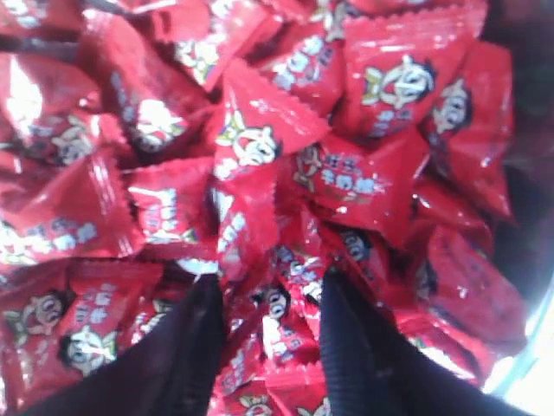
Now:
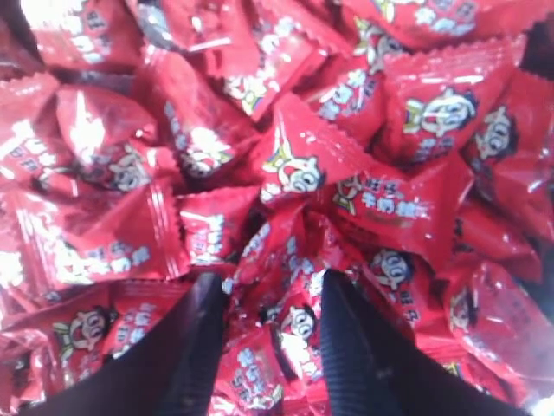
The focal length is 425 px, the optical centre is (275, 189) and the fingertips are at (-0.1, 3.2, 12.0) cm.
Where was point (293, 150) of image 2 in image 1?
[245, 120]
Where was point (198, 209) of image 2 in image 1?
[148, 184]
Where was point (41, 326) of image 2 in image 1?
out of view
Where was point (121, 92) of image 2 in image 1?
[63, 60]
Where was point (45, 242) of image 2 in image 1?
out of view
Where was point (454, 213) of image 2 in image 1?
[411, 189]
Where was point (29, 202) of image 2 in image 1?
out of view
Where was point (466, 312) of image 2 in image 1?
[426, 281]
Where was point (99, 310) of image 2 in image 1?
[55, 294]
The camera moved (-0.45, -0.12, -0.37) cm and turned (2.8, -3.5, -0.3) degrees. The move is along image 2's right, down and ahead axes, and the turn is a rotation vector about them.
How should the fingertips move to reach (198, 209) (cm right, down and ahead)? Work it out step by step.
In image 1: (148, 184)
Lens distortion: small
With the camera's turn undone = (148, 184) rotated by (-2.8, 3.5, 0.3) degrees = (176, 204)
Disparity in x = 176 - 198 = -22 px
Pixels from centre = 176 - 275 = -99 px
Depth = (focal length * move right - pixels from centre * move ahead) / disparity = (425 * (-0.45) - (-99) * (-0.37)) / (-22) = (-191.25 - 36.63) / (-22) = -227.88 / (-22) = 10.4 cm
Right of the camera = (x - centre x) * depth / focal length = (198 - 275) * 10.4 / 425 = -1.9 cm
Down from the camera = (y - centre y) * depth / focal length = (209 - 189) * 10.4 / 425 = 0.5 cm
Offset = (right, down, depth) - fingertips = (-1.9, 0.5, 10.4) - (-0.1, 3.2, 12.0) = (-1.8, -2.7, -1.6) cm
Would the fingertips close on that exact spot? no
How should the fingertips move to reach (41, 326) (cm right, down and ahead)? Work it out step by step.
In image 1: out of view, so can't triangulate
Estimated depth ≈ 11.2 cm
Right of the camera = (x - centre x) * depth / focal length = (41 - 275) * 11.2 / 425 = -6.2 cm
Down from the camera = (y - centre y) * depth / focal length = (326 - 189) * 11.2 / 425 = 3.6 cm
Offset = (right, down, depth) - fingertips = (-6.2, 3.6, 11.2) - (-0.1, 3.2, 12.0) = (-6.1, 0.4, -0.8) cm
Would the fingertips close on that exact spot? no
